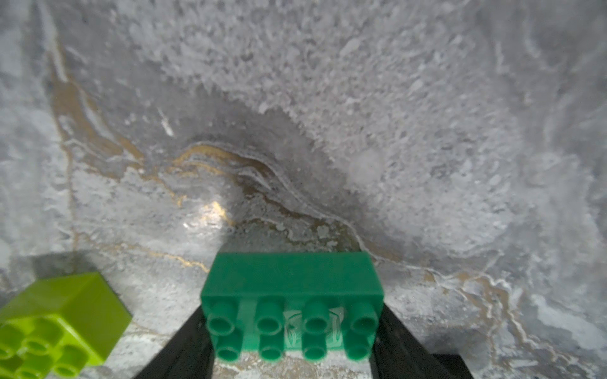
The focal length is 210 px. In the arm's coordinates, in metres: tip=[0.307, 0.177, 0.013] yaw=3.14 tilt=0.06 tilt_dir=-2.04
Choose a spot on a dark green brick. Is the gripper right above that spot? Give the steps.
Dark green brick: pixel (291, 278)
Where the gripper would land: (295, 306)
Offset right in the picture: about -0.001 m
Offset up in the picture: about 0.026 m
Picture right, in the arm's axes = (cos(yaw), sin(yaw)) = (cos(3.14), sin(3.14)) = (-1.000, 0.002)
Picture up, in the arm's axes = (-sin(yaw), cos(yaw)) = (-0.002, -1.000)
Move = offset right * picture right + offset up * picture up = -0.001 * (-1.000, 0.002) + 0.026 * (-0.002, -1.000) = (0.001, -0.026) m
New position = tip + move = (0.307, 0.177) + (0.001, -0.026) = (0.308, 0.151) m
Length of the move = sqrt(0.001^2 + (-0.026)^2) = 0.026 m
Lined up (within 0.02 m)? 0.026 >= 0.02, so no
